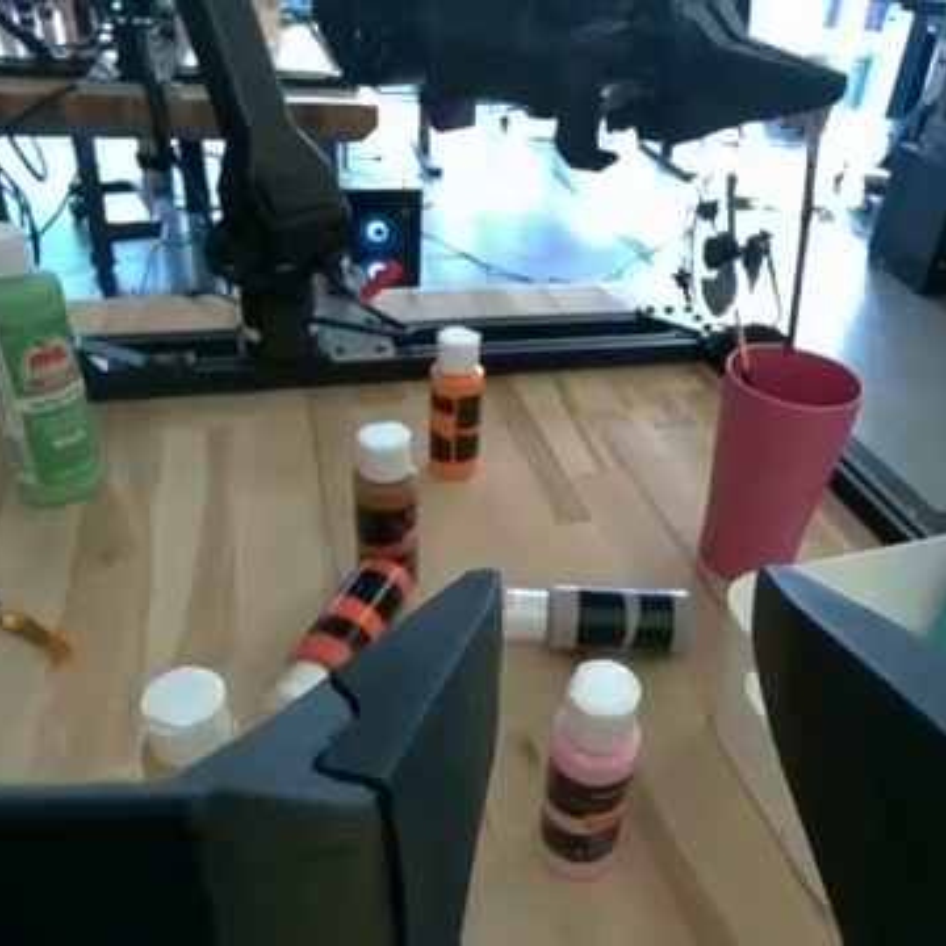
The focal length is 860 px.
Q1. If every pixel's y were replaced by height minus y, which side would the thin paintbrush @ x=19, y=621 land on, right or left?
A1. left

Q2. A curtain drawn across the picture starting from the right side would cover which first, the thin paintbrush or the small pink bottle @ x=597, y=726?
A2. the small pink bottle

